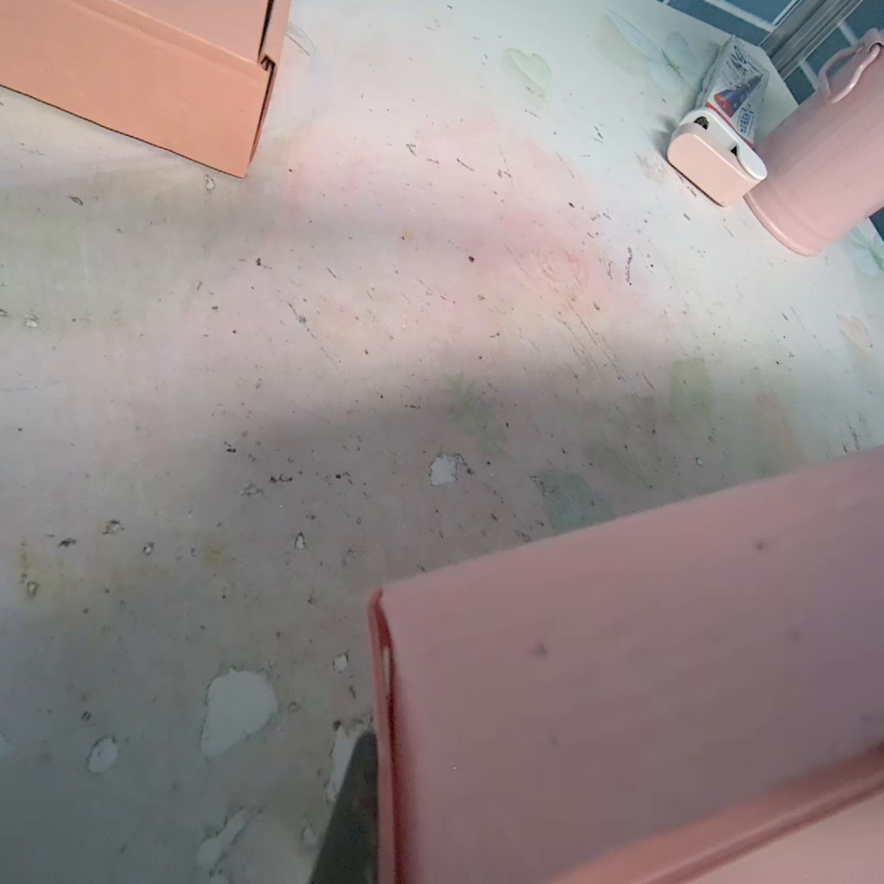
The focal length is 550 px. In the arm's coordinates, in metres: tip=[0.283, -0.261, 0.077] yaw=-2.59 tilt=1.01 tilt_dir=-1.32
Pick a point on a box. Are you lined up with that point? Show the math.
Box: at (118, 10)
Where the gripper would land if it went straight down: (390, 758)
Gap right in the image: about -0.081 m
Gap up in the image: about 0.197 m
Image right, in the arm's axes = (cos(yaw), sin(yaw)) = (cos(-2.59), sin(-2.59)) = (-0.852, -0.524)
Image up, in the arm's axes = (-sin(yaw), cos(yaw)) = (0.524, -0.852)
Move = gap right * image right + gap up * image up = -0.081 * (-0.852, -0.524) + 0.197 * (0.524, -0.852) = (0.172, -0.125) m
New position = tip + move = (0.283, -0.261) + (0.172, -0.125) = (0.455, -0.386) m
Distance to move = sqrt(0.172^2 + (-0.125)^2) = 0.213 m
Lined up (within 0.02 m)? 0.213 >= 0.02, so no
